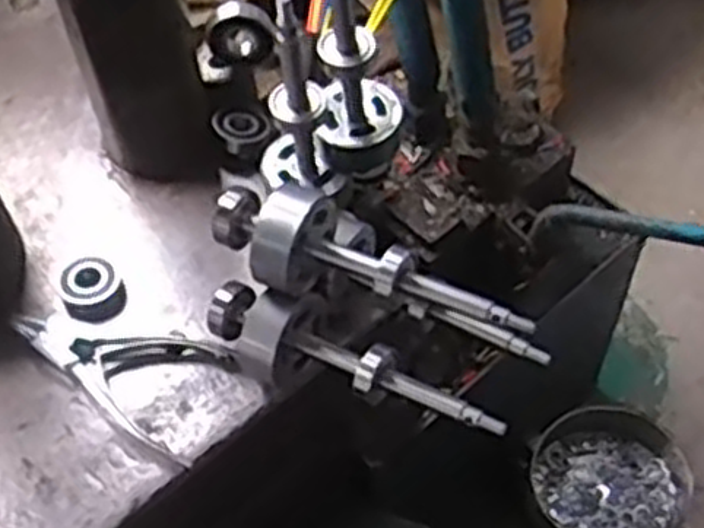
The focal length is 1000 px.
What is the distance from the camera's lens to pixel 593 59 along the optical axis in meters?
1.348

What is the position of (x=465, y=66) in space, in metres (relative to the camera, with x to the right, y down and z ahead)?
(0.075, -0.125, 0.669)

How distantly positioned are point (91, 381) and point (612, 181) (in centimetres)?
85.1

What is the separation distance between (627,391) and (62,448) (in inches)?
27.07

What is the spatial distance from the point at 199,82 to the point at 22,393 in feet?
0.686

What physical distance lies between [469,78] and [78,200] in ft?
0.849

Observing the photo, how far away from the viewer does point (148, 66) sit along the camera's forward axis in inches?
22.75

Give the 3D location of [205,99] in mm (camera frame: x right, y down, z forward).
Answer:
(-85, -95, 632)

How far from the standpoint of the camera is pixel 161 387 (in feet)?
1.793

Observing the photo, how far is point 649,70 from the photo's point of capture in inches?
53.61

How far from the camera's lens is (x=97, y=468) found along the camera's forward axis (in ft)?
1.694

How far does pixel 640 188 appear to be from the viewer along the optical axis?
48.63 inches

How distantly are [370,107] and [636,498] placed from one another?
39.2 cm

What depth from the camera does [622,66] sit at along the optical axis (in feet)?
4.452

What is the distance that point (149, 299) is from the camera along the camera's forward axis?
23.08 inches

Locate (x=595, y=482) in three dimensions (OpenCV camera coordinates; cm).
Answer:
(19.9, 17.9, 79.1)

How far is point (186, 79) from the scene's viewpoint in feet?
1.994
